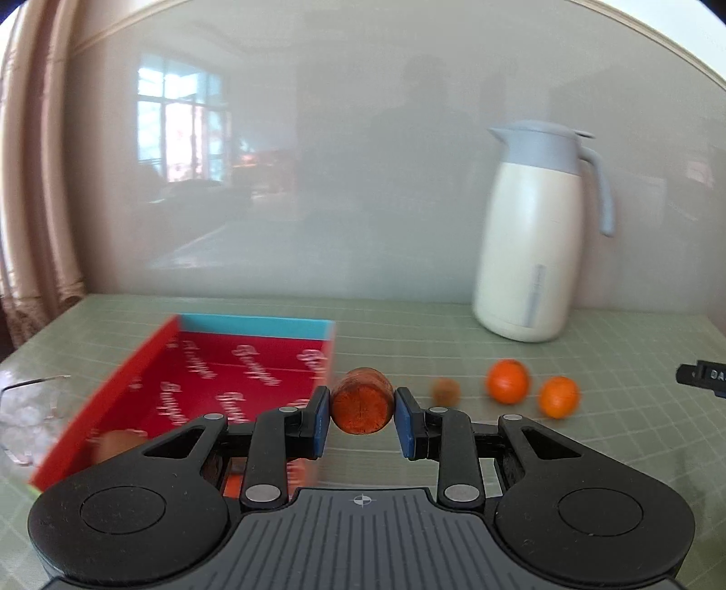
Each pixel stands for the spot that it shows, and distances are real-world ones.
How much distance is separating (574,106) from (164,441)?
59.1 cm

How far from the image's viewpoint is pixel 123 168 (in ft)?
1.51

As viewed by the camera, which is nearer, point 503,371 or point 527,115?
point 503,371

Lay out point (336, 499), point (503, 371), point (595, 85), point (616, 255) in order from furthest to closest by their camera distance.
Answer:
point (616, 255) → point (595, 85) → point (503, 371) → point (336, 499)

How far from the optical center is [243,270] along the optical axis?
20.78 inches

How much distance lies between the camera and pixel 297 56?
0.38 m

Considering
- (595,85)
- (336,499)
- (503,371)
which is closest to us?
(336,499)

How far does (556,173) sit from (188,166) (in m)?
0.53

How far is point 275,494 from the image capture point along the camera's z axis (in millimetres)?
61

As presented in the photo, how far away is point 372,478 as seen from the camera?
22.3cm

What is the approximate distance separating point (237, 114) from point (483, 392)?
0.50 m

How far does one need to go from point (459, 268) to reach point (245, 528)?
1.612ft

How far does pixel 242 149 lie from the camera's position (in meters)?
0.45

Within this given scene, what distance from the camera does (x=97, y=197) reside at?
0.48 meters

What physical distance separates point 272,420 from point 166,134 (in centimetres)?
56.2

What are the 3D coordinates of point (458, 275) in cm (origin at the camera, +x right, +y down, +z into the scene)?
(14.7, -5.8, 50.3)

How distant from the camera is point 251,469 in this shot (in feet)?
0.23

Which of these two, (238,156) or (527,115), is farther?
(238,156)

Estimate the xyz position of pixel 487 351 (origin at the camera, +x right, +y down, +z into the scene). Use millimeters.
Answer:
(145, 44, 376)

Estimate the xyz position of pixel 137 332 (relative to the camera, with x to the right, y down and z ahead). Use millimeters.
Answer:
(-307, 26, 391)

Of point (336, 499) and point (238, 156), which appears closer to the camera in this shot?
point (336, 499)

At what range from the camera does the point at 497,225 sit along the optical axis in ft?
1.21

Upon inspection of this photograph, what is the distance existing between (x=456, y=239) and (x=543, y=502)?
464 millimetres
